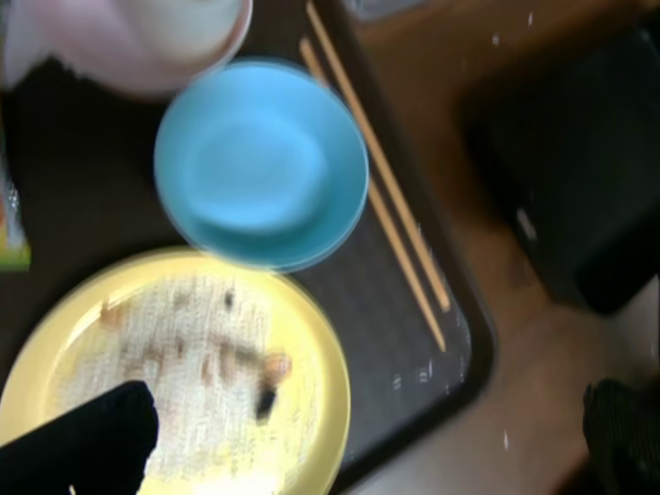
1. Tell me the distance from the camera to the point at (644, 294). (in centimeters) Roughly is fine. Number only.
38
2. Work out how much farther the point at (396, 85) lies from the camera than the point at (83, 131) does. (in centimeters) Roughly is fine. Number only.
6
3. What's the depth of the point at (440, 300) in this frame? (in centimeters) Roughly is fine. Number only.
32
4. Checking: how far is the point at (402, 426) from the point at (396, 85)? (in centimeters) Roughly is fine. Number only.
25
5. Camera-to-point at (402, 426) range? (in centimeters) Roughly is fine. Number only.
31
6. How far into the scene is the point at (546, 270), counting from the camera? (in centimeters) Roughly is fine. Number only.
34
